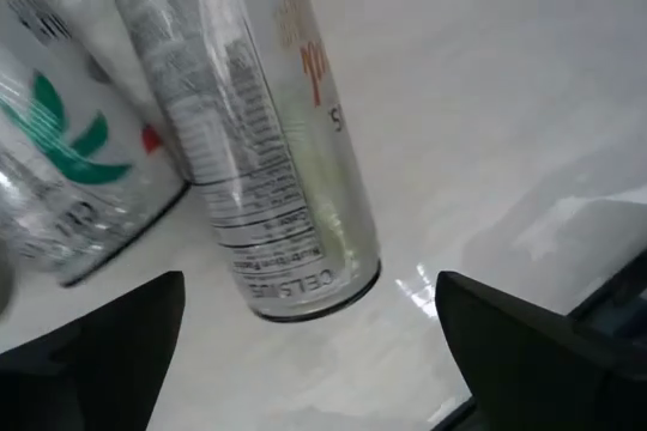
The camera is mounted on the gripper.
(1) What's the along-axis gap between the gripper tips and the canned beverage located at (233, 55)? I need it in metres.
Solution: 0.009 m
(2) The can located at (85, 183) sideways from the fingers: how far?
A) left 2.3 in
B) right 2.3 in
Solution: A
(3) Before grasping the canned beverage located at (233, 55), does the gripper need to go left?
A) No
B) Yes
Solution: B
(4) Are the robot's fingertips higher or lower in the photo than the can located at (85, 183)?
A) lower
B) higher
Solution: A
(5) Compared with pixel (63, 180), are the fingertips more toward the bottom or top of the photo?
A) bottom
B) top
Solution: A
